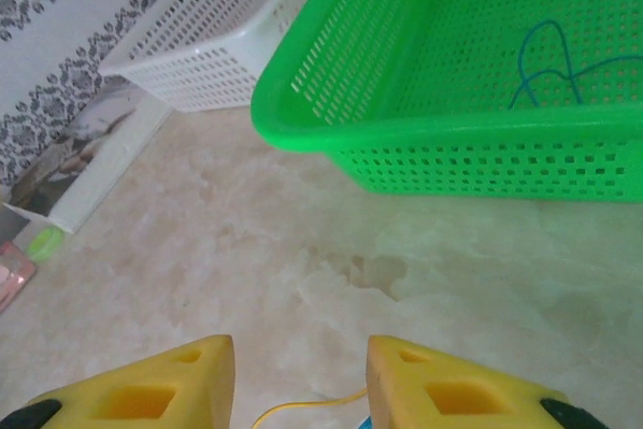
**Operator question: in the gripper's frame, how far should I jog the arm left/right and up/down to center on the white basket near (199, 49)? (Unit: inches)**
3.3 in left; 1.1 in up

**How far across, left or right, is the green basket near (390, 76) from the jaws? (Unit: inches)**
3.1 in right

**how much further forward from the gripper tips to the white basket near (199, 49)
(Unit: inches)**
12.3 in

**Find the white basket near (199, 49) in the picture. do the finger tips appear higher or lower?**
lower

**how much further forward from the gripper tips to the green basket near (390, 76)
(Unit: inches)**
11.8 in

